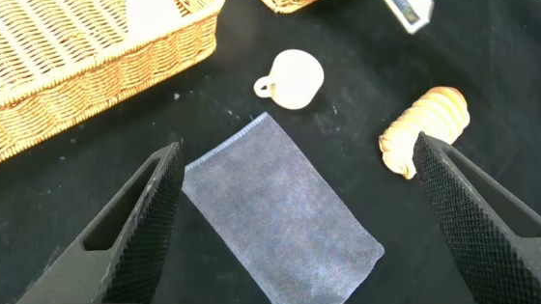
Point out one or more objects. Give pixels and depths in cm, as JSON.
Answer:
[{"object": "grey cloth", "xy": [279, 232], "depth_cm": 27.6}]

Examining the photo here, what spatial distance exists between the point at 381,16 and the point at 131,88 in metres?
0.359

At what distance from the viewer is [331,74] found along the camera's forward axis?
383 millimetres

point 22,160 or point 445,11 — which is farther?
point 445,11

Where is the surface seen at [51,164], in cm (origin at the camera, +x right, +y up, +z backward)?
(-18.4, -1.1, -26.1)

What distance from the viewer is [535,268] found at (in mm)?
67

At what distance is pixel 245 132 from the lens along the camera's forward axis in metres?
0.311

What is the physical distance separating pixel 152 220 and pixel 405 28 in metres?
0.480

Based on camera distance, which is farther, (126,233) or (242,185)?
(242,185)

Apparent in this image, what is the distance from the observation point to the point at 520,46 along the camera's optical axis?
20.14 inches

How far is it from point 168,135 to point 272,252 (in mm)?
145

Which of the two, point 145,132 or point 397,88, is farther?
point 397,88

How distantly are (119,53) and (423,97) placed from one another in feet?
1.099

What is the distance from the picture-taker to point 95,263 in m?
0.068

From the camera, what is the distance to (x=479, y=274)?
85 mm

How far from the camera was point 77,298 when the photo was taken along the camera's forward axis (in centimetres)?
6.0

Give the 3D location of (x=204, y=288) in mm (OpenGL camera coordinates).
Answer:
(-54, -112, -253)

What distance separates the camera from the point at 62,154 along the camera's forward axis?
0.875ft
